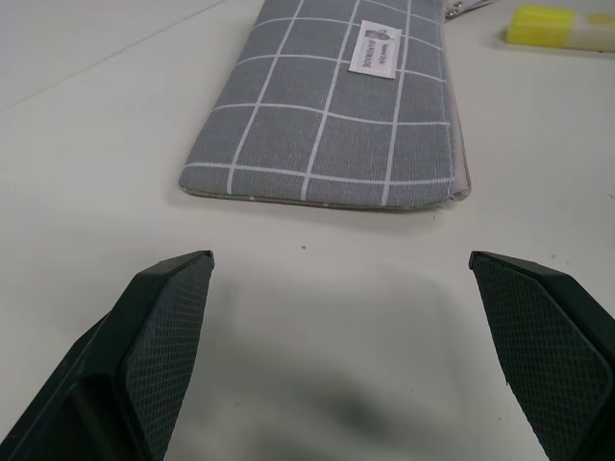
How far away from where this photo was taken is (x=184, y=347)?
0.079 meters

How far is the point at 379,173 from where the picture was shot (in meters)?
0.163

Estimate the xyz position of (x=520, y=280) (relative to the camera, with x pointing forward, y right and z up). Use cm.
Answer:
(8.0, 4.5, -1.0)

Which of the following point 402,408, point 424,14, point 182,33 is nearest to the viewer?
point 402,408

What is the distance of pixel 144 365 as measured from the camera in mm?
63

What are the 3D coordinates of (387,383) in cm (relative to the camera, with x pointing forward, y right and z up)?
(11.6, 2.5, -4.6)

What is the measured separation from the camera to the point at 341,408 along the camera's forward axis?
113mm

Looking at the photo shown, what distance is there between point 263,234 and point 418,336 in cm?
7.3

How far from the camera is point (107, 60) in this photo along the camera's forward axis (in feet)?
0.913

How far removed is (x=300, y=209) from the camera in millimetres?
166

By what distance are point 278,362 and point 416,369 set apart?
0.142ft

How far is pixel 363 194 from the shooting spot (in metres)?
0.157

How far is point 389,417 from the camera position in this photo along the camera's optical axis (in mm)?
110

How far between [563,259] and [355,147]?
3.72 inches

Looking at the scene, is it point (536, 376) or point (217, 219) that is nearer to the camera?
point (536, 376)

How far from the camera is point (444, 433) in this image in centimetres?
10.3

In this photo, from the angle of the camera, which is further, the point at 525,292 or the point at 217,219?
the point at 217,219

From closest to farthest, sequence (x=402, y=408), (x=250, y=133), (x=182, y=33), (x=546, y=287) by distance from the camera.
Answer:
(x=546, y=287) → (x=402, y=408) → (x=250, y=133) → (x=182, y=33)

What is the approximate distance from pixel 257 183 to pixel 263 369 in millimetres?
79

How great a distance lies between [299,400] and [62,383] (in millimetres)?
73

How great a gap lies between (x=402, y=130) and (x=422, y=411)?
0.122m

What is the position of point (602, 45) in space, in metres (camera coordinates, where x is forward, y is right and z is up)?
(0.241, 0.191, 0.121)

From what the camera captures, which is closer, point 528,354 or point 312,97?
point 528,354
